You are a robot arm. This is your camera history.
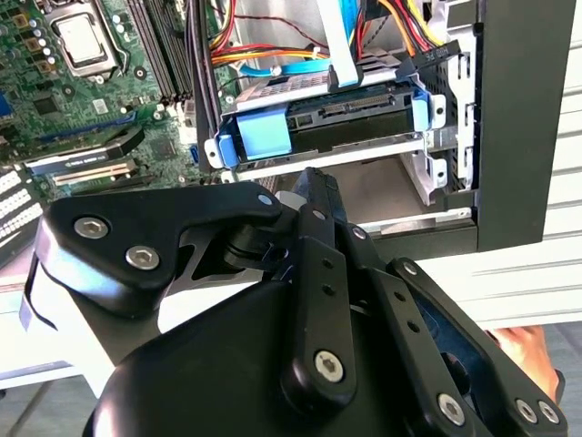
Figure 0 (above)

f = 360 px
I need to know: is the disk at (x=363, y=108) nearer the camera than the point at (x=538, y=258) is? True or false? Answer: true
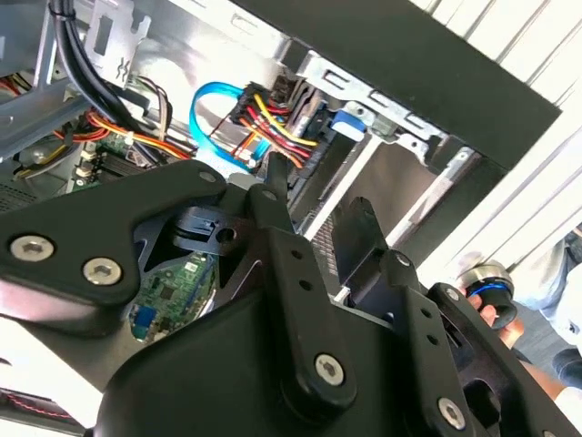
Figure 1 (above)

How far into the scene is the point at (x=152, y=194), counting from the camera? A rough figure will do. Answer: 91 millimeters
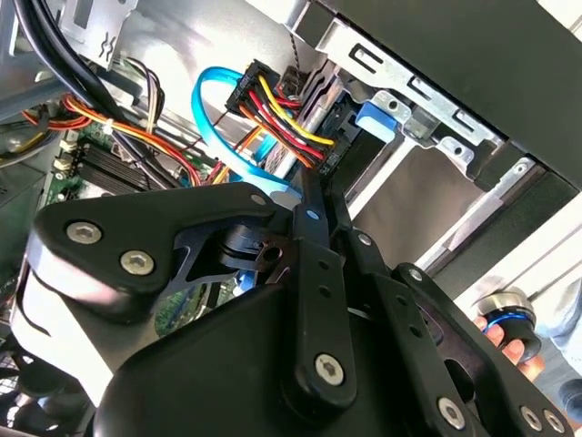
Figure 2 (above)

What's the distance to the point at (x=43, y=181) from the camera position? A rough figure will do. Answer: 334 millimeters
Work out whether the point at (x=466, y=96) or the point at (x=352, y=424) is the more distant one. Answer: the point at (x=466, y=96)
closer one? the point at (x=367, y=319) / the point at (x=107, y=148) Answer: the point at (x=367, y=319)
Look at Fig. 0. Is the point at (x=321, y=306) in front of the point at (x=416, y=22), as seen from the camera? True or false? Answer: true
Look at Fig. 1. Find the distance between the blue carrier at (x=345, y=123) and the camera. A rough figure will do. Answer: 185 millimeters
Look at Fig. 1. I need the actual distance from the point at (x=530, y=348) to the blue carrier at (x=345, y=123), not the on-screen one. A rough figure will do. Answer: 1778 millimeters
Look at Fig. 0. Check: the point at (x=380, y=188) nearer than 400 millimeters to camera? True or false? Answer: true
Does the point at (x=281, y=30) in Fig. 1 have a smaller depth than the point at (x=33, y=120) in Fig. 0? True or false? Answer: true
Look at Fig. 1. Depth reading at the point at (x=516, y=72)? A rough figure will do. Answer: 327 millimeters
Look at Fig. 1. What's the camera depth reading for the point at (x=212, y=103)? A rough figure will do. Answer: 339 millimeters
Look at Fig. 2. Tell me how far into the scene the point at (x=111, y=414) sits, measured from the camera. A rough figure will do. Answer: 50 millimeters
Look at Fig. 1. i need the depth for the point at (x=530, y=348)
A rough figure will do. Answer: 1521 millimeters
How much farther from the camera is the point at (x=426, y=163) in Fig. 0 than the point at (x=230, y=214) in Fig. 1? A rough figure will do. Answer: 108 millimeters
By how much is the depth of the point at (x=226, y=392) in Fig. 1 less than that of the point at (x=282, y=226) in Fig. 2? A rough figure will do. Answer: 61 millimeters
